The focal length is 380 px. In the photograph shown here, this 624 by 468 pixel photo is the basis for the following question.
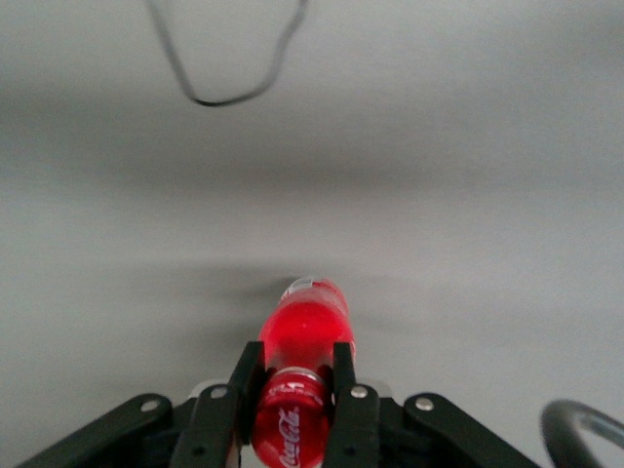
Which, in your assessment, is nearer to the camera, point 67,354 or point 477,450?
point 477,450

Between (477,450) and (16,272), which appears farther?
(16,272)

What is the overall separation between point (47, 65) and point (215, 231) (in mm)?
221

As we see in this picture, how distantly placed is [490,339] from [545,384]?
0.248 feet

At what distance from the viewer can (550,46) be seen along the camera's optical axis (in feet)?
1.158

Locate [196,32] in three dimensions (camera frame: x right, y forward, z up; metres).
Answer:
(-0.113, 0.350, 0.190)

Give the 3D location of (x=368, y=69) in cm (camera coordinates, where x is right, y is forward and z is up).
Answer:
(4.9, 35.4, 15.6)

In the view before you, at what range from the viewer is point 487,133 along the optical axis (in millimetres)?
360

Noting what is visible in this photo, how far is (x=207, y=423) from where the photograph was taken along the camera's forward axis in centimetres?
9.6

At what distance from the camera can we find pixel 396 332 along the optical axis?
0.375 m

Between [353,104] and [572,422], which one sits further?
[572,422]

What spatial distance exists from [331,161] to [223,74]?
130 millimetres

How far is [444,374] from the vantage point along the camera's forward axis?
1.242 ft

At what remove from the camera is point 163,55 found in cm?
35.1

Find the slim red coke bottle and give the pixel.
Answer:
(300, 366)

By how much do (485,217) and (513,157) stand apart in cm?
6.4

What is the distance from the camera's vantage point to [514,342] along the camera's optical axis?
0.376 metres

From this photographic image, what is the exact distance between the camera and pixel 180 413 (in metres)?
0.104
